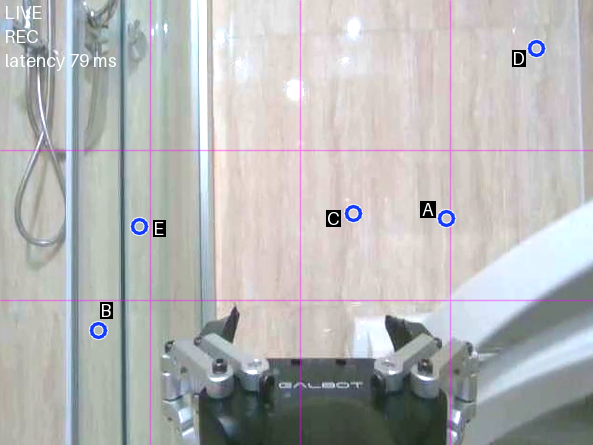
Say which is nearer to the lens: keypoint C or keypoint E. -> keypoint E
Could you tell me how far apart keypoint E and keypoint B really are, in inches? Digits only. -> 5.7
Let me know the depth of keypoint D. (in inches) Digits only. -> 33.7
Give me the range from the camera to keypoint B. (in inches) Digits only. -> 16.1
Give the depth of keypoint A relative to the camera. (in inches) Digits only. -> 32.9
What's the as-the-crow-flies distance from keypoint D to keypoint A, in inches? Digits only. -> 17.6
